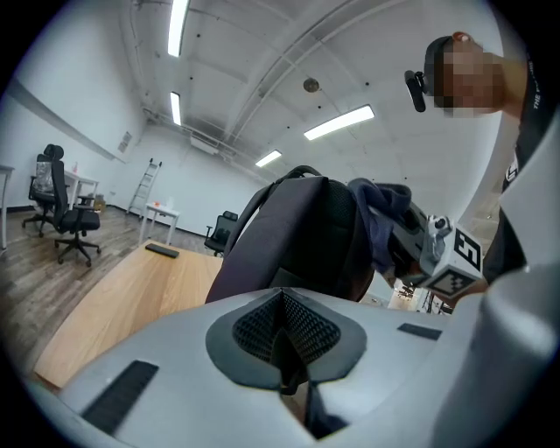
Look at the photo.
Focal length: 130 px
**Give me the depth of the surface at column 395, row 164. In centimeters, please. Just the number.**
281.4

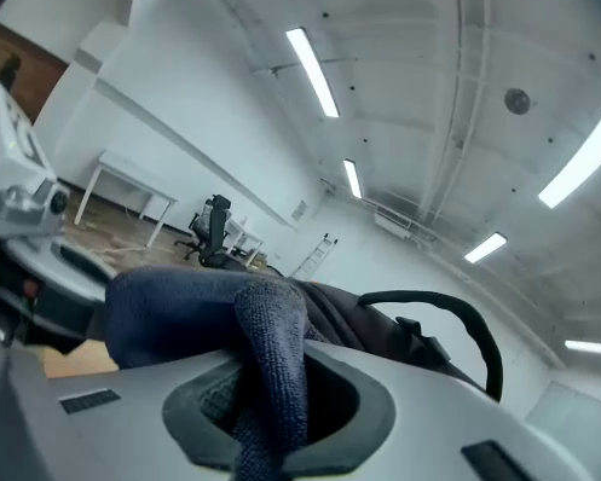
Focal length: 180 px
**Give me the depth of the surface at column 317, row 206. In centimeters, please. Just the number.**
567.3

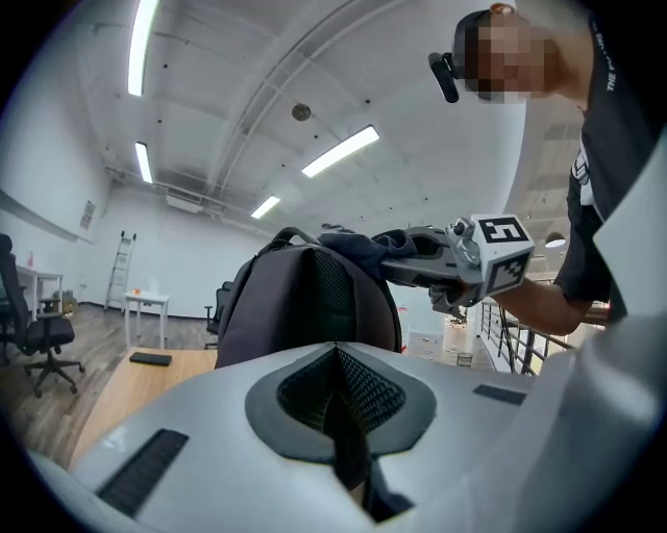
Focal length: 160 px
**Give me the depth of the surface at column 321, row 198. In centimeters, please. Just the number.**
426.3

